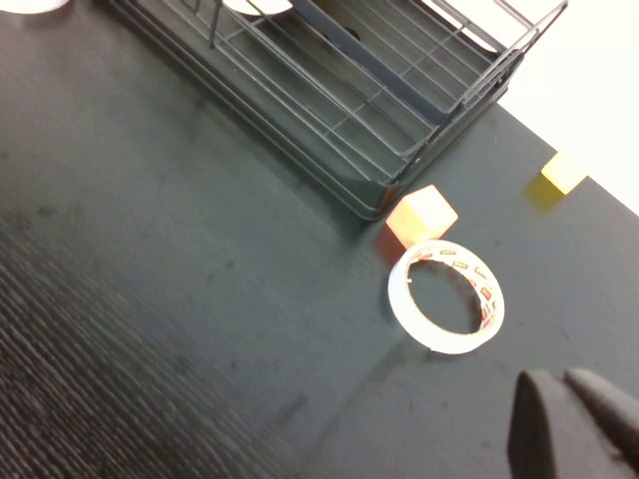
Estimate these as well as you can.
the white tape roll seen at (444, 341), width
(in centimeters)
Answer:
~9 cm
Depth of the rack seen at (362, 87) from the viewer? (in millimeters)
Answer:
~592 mm
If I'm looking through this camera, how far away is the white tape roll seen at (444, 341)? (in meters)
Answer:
~0.47 m
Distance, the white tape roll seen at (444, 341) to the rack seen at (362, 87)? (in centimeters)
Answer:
~27 cm
